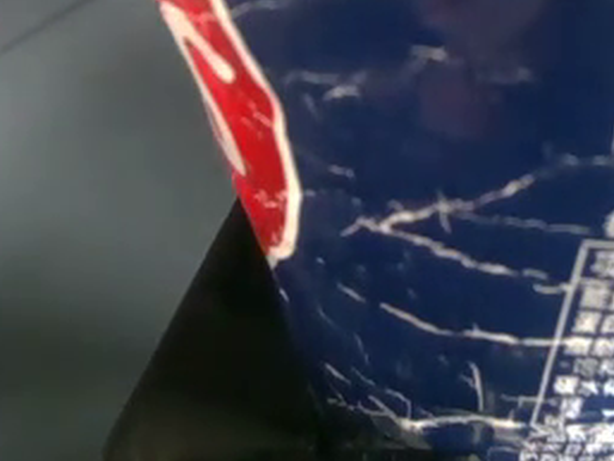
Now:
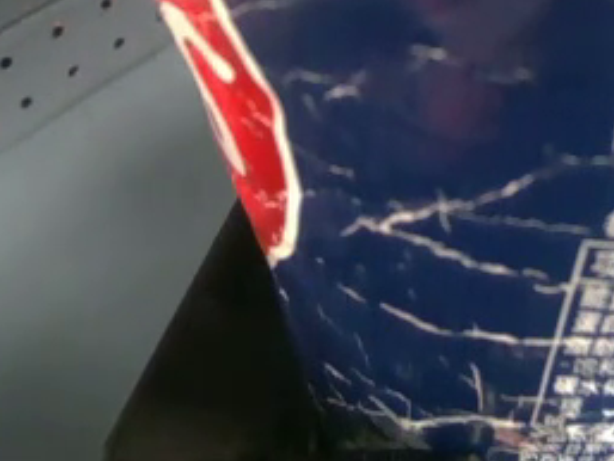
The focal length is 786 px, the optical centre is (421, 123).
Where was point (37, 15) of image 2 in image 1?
out of view
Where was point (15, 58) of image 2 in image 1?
out of view
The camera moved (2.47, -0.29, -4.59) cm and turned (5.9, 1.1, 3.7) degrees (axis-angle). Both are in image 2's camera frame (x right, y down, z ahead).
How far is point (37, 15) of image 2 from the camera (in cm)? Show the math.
Same point in image 1: out of view, so can't triangulate
Depth by eye ≈ 32.4 cm
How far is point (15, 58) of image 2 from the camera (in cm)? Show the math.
Same point in image 1: out of view, so can't triangulate
Depth by eye ≈ 32.6 cm
